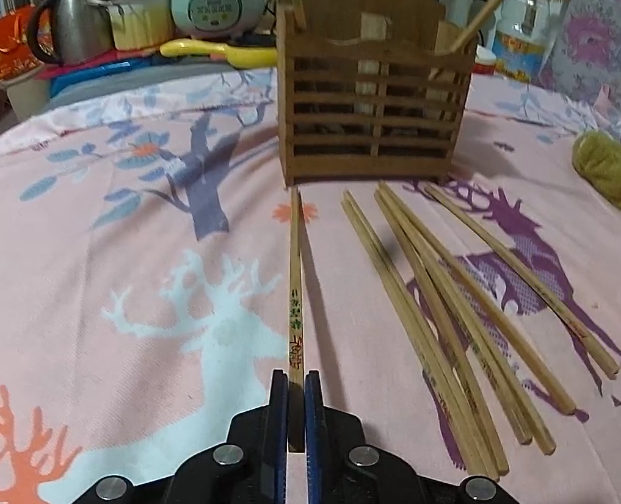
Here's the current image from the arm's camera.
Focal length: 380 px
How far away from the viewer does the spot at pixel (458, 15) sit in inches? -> 29.5 inches
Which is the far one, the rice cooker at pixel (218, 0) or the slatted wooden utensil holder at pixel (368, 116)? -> the rice cooker
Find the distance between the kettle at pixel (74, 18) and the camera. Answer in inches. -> 24.6 inches
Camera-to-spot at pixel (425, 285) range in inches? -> 8.3 inches
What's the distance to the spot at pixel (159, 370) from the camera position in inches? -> 6.3 inches
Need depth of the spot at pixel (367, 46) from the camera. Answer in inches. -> 9.0 inches
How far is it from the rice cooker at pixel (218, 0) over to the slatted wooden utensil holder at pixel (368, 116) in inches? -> 25.0 inches
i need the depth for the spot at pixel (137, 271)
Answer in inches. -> 8.2 inches
